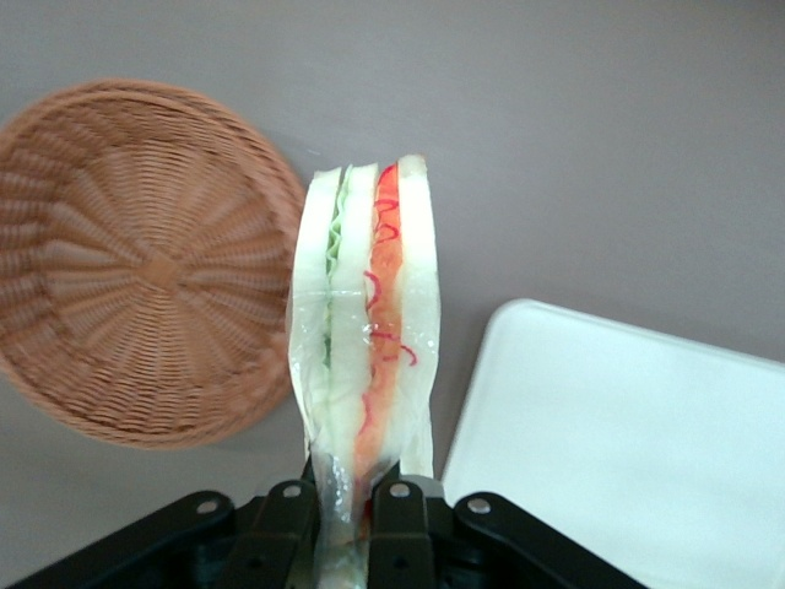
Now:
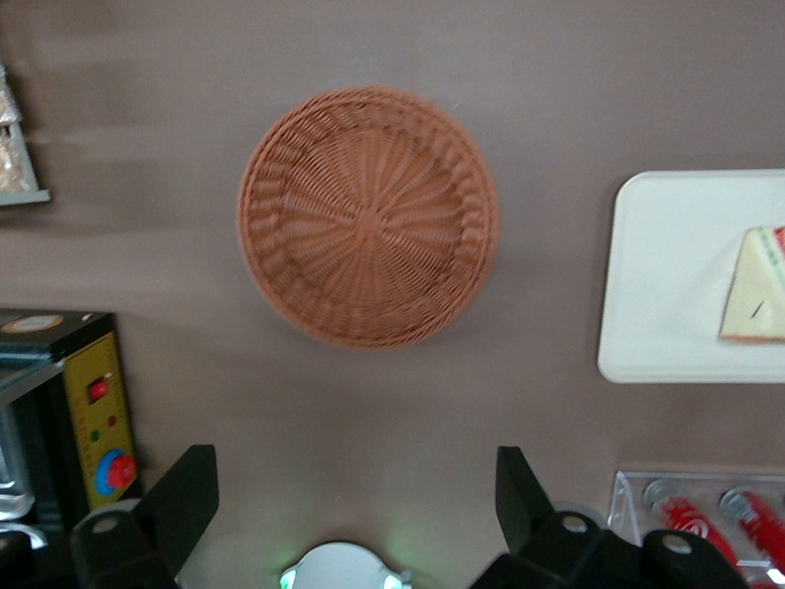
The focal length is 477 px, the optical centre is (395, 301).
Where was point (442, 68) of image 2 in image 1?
[307, 100]
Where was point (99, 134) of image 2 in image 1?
out of view
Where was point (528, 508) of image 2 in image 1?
on the gripper
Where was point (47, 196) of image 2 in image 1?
out of view
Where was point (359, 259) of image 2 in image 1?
[142, 315]
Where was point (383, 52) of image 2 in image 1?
[234, 57]
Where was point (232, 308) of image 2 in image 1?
out of view
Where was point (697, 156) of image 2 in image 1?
[596, 296]
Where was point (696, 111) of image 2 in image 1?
[604, 242]
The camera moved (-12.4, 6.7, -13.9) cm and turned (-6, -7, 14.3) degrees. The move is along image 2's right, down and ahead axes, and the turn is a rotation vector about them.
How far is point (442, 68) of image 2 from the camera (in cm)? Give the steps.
In image 1: (307, 100)
Lens distortion: small
With the camera's turn undone = (307, 100) rotated by (6, 7, -14.3) degrees = (309, 66)
Parallax in x = 309 - 442 = -133 px
Pixels from centre = 309 - 395 = -86 px
Depth = (focal length * move right - pixels from centre * move ahead) / parallax = (477 * (-12.4) - (-86) * (-13.9)) / (-133) = (-5914.8 - 1195.4) / (-133) = -7110.2 / (-133) = 53.5 cm
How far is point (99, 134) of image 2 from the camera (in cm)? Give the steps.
In image 1: out of view, so can't triangulate
Depth ≈ 56.9 cm
